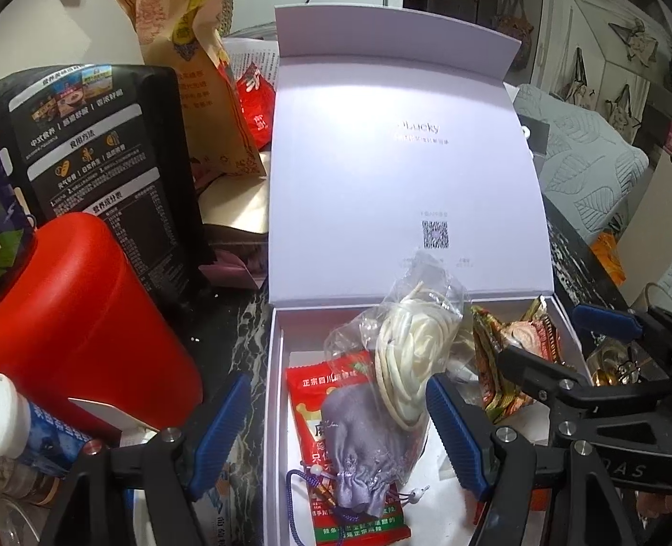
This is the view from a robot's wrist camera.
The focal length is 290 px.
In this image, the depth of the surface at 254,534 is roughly 0.12 m.
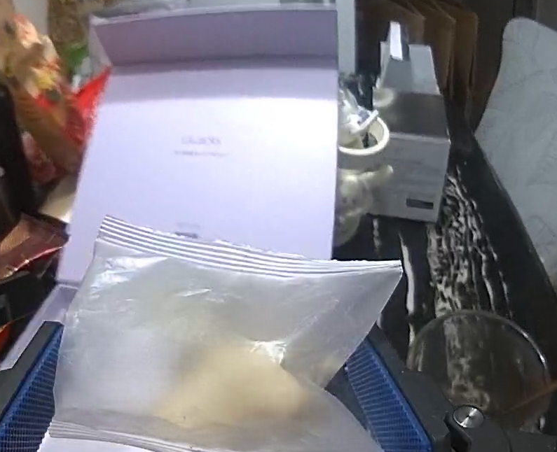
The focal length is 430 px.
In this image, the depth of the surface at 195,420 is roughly 0.10 m.
